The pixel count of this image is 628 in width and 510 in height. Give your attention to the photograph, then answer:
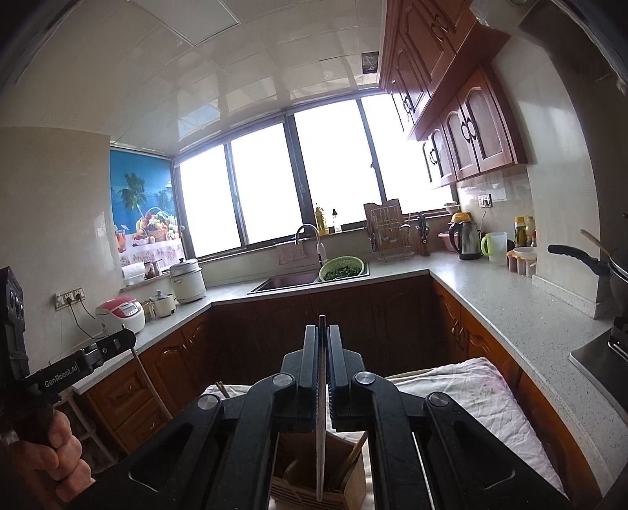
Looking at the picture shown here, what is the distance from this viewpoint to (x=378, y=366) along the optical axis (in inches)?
57.45

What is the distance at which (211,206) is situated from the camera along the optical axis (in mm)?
2254

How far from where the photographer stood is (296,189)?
2.082 metres

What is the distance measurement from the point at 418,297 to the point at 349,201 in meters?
1.083

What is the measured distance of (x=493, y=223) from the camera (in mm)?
1279

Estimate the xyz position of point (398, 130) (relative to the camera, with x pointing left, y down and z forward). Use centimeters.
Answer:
(-70.0, -122.6, 180.7)

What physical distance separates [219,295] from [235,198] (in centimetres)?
98.4

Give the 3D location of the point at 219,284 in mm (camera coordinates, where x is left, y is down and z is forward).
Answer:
(968, 144, 2209)

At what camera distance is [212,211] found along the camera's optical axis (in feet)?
7.419

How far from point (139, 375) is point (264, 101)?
2.178 metres

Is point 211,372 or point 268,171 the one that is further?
point 268,171

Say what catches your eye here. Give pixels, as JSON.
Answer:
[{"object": "holder", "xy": [334, 490]}, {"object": "slim metal utensil", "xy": [320, 432]}]

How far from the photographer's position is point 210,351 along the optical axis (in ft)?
4.790

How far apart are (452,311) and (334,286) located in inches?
26.71

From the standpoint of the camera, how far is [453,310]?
0.928 metres

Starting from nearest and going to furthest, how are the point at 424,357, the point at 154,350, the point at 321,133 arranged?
the point at 154,350 < the point at 424,357 < the point at 321,133

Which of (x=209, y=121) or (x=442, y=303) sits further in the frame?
(x=209, y=121)

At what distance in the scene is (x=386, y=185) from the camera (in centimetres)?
194.7
